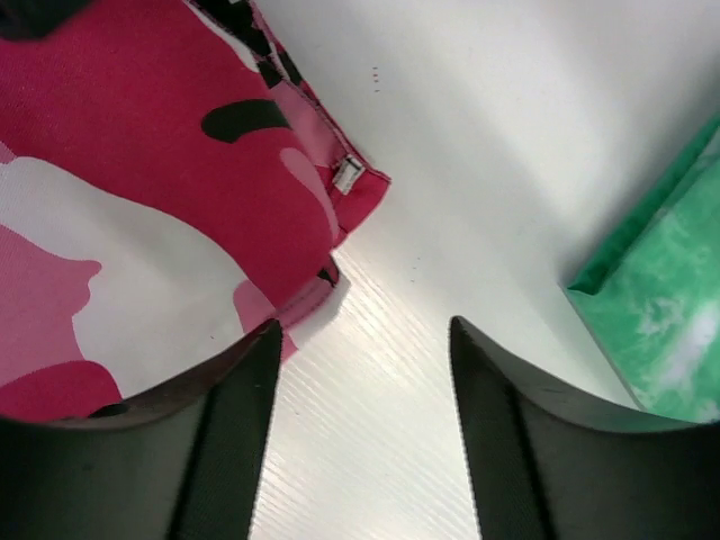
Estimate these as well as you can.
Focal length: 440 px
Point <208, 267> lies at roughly 0.217 metres from the camera.
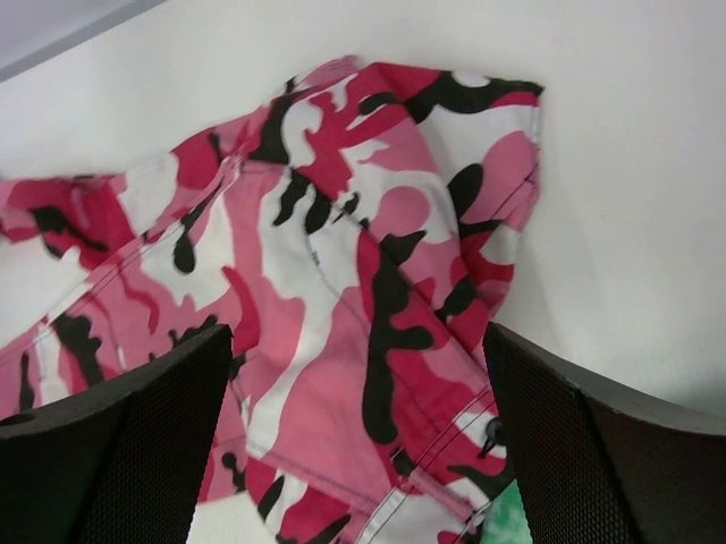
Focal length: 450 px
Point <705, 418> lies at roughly 0.073 metres from the camera.
